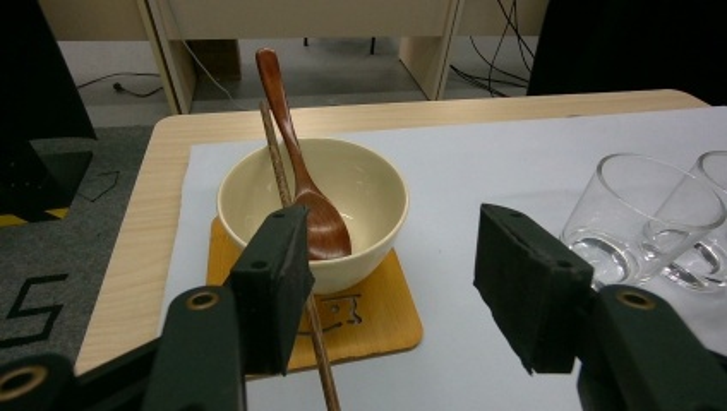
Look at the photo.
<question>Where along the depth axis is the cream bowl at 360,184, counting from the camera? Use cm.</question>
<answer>28.9</answer>
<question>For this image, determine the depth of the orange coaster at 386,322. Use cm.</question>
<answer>24.7</answer>
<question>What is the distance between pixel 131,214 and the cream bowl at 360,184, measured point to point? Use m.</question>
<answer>0.214</answer>
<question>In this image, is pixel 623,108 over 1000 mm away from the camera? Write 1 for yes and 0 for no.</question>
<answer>0</answer>
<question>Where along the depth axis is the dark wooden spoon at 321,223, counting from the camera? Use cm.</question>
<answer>25.3</answer>
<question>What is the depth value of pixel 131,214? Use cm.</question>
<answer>33.4</answer>
